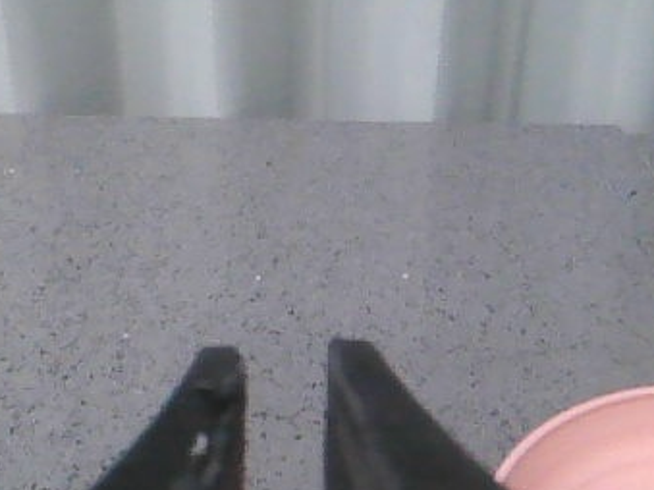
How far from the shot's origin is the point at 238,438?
0.313 ft

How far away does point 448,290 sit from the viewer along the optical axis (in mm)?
464

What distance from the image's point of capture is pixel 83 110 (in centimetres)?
66.5

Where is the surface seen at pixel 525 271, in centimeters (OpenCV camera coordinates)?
(9.9, 1.3, 48.3)

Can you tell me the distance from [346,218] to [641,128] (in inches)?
10.24

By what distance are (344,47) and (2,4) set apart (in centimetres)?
23.1

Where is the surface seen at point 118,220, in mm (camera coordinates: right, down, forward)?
(-113, -13, 512)

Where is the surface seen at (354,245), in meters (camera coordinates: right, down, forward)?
(0.014, 0.000, 0.499)

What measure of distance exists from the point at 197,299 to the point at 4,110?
0.289 meters

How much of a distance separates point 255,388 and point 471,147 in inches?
11.06

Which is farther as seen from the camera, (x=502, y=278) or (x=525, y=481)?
(x=502, y=278)

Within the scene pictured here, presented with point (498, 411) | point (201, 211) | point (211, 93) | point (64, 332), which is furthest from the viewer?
point (211, 93)

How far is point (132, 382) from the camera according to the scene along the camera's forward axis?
393mm

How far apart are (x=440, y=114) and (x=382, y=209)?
0.513 ft

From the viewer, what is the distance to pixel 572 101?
0.663 m

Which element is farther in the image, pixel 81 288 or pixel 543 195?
pixel 543 195

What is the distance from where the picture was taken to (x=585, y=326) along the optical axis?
17.42 inches

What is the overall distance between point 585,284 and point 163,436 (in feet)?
1.348

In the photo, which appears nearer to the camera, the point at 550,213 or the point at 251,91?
the point at 550,213

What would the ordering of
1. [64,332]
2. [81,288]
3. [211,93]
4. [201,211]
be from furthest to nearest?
[211,93] > [201,211] > [81,288] > [64,332]

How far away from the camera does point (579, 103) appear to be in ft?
2.177

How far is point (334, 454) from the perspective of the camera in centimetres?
10.7

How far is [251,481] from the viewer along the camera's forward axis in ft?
1.141
